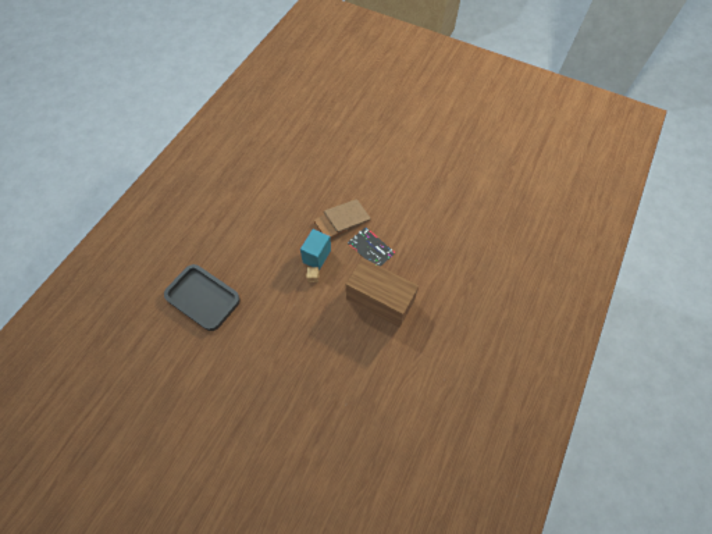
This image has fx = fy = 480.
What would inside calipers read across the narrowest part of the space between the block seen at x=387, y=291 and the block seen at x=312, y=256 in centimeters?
8
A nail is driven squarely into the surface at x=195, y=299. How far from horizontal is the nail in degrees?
90
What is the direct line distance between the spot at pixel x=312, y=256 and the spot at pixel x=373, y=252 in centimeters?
13
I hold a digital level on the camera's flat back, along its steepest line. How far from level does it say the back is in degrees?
27
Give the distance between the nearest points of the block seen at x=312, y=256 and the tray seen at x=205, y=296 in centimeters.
14
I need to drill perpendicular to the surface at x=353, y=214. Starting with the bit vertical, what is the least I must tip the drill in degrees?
12
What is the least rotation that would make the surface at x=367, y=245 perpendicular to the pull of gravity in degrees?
0
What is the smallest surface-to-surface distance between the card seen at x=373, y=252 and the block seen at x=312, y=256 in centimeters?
4
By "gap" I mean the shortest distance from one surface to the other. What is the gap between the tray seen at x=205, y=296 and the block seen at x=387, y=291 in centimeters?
20
